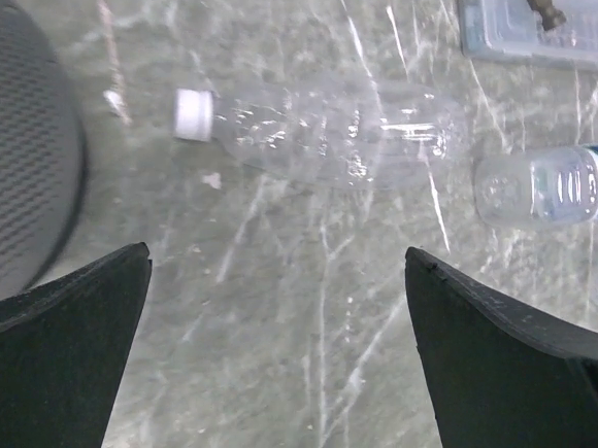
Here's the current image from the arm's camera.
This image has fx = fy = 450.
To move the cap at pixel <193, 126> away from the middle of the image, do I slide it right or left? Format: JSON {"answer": "left"}
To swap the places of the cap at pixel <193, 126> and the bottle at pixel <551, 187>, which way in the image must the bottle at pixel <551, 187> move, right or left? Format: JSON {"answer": "left"}
